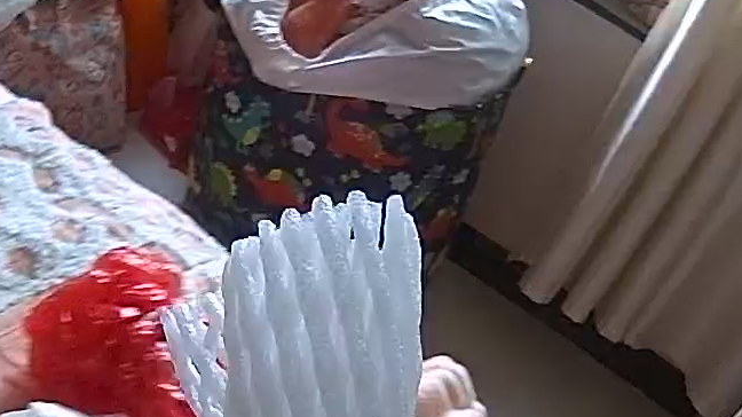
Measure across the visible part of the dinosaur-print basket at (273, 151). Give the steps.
True size ≈ 50.4 cm
Opposite edges: (196, 132), (476, 179)
Apparent size = sqrt((476 - 196)^2 + (179 - 132)^2) = 284 px
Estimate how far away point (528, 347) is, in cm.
142.3
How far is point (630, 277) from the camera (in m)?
1.27
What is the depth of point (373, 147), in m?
1.06
